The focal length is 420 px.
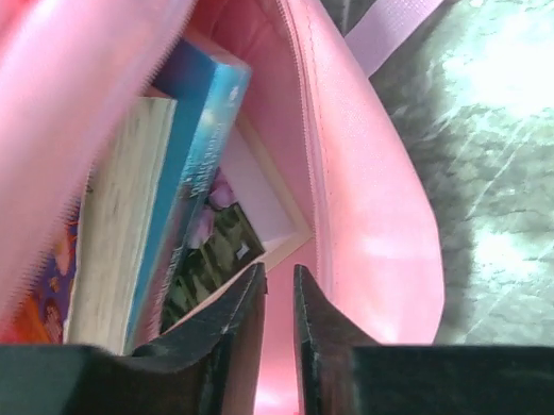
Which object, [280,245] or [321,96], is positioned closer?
[321,96]

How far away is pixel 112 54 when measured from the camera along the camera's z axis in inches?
5.76

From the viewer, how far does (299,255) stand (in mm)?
241

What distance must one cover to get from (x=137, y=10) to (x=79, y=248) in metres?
0.111

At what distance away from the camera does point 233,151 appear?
233 mm

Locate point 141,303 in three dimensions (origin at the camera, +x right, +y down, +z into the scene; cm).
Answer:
(-7.3, 5.2, 22.6)

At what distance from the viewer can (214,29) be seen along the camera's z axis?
239mm

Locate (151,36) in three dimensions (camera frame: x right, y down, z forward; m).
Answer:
(-0.044, -0.060, 0.150)

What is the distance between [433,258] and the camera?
17.3 cm

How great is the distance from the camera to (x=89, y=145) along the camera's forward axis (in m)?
0.158

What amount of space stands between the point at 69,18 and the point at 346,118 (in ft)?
0.330

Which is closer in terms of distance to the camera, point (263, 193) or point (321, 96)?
point (321, 96)

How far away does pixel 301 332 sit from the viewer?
87 millimetres

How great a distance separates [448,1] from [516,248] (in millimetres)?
114

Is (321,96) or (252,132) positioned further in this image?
(252,132)

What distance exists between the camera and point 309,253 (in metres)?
0.238

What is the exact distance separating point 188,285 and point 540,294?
0.181 meters
